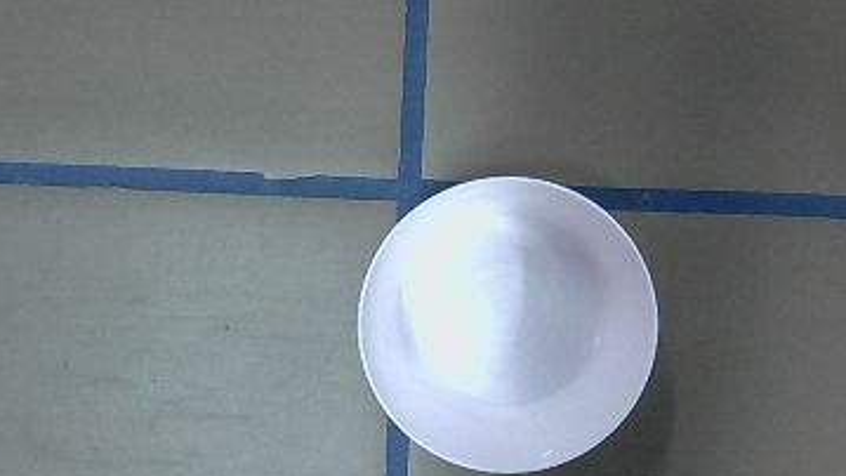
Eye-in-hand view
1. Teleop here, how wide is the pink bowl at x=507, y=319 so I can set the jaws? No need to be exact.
5 inches
